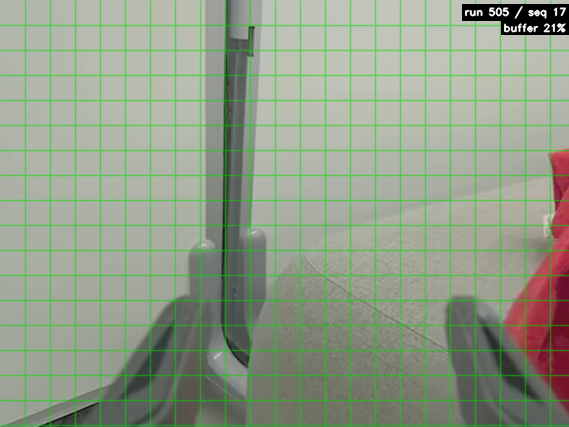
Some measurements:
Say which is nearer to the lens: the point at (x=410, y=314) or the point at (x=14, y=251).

point at (x=410, y=314)

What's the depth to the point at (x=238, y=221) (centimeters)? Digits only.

83.6

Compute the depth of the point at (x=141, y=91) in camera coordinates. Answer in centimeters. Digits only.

69.2

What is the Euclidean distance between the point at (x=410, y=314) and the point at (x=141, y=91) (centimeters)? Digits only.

39.4

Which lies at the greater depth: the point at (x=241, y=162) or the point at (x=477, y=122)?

point at (x=477, y=122)

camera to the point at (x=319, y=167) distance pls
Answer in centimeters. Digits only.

89.3

